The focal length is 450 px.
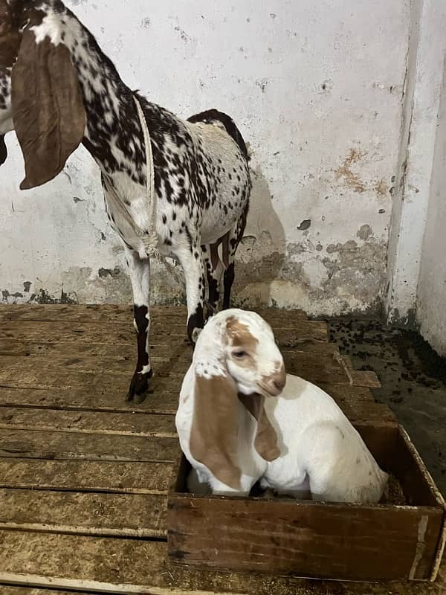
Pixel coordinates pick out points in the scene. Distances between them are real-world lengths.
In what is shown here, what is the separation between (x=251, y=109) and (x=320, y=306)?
1390mm

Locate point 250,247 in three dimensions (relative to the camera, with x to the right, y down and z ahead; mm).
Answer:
(186, -344, 3088)

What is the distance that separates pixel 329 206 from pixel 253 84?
2.97 ft

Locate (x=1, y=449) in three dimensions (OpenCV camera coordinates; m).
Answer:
(-0.74, 0.51, 1.51)

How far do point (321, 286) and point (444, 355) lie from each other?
0.91 metres

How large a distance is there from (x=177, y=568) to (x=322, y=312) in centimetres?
236

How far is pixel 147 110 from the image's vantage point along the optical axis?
1.61 meters

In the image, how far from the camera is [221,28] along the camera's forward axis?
271 centimetres

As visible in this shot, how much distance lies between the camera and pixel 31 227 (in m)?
3.09

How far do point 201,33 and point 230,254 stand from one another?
1.37 metres

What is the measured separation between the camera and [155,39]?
108 inches

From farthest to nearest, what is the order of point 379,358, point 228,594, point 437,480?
1. point 379,358
2. point 437,480
3. point 228,594

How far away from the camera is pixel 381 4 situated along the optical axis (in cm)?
263

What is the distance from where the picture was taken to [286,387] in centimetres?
113

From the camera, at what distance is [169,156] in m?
1.59

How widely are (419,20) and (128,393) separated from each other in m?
2.53

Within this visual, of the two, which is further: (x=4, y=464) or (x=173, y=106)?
(x=173, y=106)

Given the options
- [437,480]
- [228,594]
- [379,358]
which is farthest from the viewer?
[379,358]

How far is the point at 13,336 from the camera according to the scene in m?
2.42

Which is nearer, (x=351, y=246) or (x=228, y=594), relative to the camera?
(x=228, y=594)

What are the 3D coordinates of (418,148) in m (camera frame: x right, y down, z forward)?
(1.18, -0.90, 2.72)

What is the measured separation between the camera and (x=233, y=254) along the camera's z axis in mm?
2598
